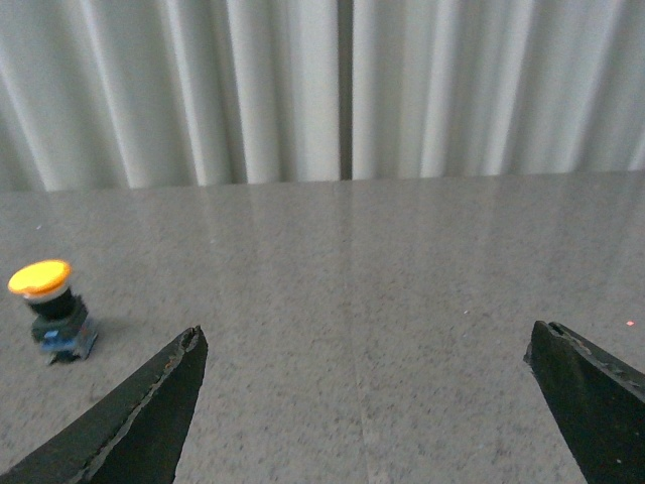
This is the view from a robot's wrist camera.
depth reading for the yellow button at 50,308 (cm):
29.5
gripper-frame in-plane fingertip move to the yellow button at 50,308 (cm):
left 21.1 / down 11.8
